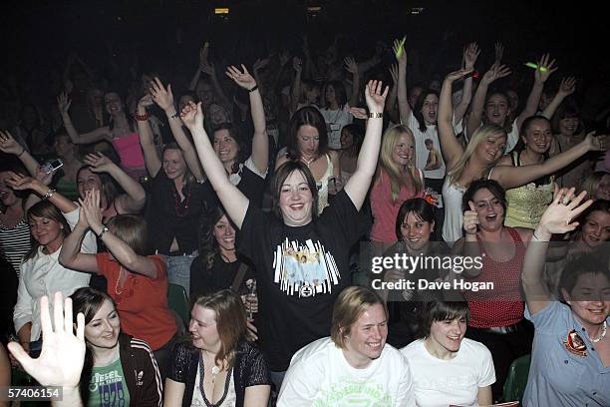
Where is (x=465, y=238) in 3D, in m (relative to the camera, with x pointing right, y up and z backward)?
(0.87, -0.19, -3.19)

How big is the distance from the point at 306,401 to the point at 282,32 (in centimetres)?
716

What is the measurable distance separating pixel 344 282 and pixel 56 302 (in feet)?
4.36

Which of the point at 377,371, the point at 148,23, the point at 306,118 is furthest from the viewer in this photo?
the point at 148,23

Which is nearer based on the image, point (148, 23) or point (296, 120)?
point (296, 120)

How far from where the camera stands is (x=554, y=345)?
2.50 m

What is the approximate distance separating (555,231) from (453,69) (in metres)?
6.39

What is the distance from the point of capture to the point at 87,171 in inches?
150

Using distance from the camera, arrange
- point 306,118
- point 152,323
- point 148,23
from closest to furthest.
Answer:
point 152,323 < point 306,118 < point 148,23

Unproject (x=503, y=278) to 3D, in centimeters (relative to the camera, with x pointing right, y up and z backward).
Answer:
(101, -38, -297)

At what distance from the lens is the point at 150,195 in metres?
3.93

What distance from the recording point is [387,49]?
7992mm

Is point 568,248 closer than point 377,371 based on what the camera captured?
No

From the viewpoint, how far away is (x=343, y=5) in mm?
8961

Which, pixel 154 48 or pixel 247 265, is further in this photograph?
pixel 154 48

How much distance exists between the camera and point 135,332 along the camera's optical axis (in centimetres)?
314

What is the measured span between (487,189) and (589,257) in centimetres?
65

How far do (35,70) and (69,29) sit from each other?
0.72 metres

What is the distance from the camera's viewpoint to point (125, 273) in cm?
318

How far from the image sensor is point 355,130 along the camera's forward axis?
191 inches

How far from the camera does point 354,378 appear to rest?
7.98ft

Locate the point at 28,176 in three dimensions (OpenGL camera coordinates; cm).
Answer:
(-186, 18, -396)

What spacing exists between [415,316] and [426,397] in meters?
0.54
